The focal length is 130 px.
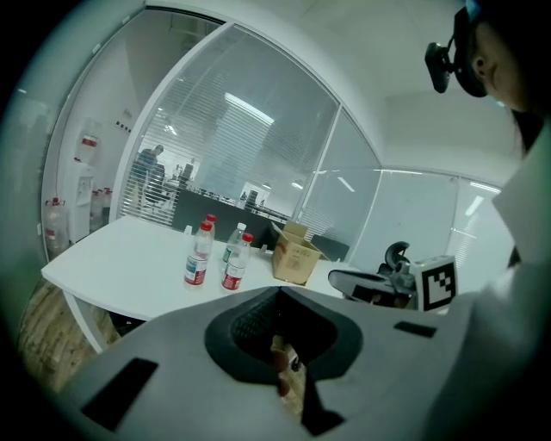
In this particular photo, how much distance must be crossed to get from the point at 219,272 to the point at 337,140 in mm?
1479

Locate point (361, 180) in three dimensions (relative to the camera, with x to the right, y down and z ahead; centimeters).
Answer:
(107.3, -52.8, 146.5)

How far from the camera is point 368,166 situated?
58.84 inches

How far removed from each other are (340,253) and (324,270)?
674 millimetres

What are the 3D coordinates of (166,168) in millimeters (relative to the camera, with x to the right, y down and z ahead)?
(-654, -312, 593)

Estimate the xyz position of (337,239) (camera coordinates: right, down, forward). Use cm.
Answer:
(73.5, 21.7, 149.8)

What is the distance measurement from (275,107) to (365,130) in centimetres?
128.4

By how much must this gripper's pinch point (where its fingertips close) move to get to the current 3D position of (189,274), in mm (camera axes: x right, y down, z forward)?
(-265, 102, 211)

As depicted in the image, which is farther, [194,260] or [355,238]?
[355,238]

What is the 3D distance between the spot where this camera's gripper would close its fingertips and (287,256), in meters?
0.540

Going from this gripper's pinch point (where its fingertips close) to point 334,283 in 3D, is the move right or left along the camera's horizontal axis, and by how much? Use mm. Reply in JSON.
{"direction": "right", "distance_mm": 80}

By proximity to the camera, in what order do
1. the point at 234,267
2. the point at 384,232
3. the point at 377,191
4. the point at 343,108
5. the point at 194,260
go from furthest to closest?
the point at 377,191
the point at 384,232
the point at 343,108
the point at 234,267
the point at 194,260

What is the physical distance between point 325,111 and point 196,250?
1.464 metres

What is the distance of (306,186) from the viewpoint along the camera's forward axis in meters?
1.089

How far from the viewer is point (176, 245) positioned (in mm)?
528

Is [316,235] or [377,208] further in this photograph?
[377,208]

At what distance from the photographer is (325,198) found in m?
1.217

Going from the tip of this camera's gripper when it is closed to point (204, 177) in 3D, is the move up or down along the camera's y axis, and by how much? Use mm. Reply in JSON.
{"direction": "up", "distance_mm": 330}

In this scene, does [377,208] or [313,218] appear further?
[377,208]

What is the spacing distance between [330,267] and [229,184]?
1.179 m

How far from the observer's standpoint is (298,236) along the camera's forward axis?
0.939m

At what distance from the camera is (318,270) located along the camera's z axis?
100.4cm

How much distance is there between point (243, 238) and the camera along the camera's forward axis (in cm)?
39.0

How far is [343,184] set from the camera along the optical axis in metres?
1.308

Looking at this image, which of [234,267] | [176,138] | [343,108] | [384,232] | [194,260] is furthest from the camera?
[384,232]

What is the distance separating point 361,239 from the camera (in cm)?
177.0

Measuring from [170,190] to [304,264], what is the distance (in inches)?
34.55
